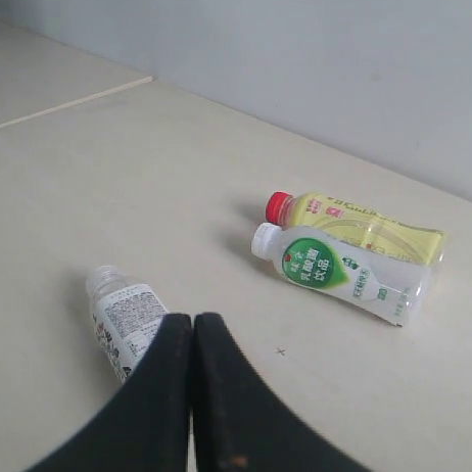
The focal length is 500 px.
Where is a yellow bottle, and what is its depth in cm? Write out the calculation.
Location: (358, 225)
Opposite edges: (269, 201), (441, 249)
Size in the image = sqrt((441 - 269)**2 + (249 - 201)**2) = 179 px
Actual size ~ 19.9 cm
Distance = focal length * actual size / size in the image = 500 * 19.9 / 179 = 55.6 cm
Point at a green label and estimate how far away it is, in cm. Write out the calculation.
Location: (310, 263)
Opposite edges: (283, 263), (340, 263)
Size in the image = 340 - 283 = 57 px
Actual size ~ 5.9 cm
Distance = focal length * actual size / size in the image = 500 * 5.9 / 57 = 51.8 cm
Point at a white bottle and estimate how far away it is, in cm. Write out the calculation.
Location: (385, 285)
Opposite edges: (252, 240), (421, 299)
Size in the image = sqrt((421 - 252)**2 + (299 - 240)**2) = 179 px
Actual size ~ 17.9 cm
Distance = focal length * actual size / size in the image = 500 * 17.9 / 179 = 50.0 cm
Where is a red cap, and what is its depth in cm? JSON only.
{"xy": [276, 203], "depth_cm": 62.4}
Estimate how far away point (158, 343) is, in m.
0.10
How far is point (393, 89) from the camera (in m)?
0.73
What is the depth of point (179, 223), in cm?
67.0
